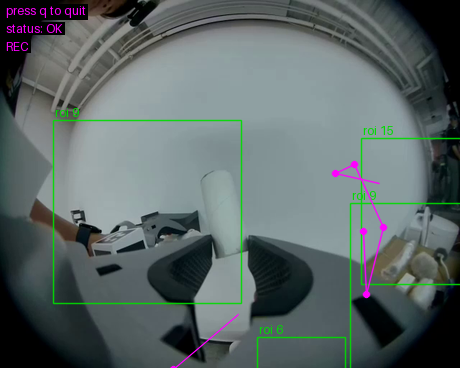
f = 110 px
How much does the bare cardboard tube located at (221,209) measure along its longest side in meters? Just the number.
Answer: 0.094
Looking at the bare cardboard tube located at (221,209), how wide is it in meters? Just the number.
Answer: 0.038
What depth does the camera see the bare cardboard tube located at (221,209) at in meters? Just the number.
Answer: 0.113
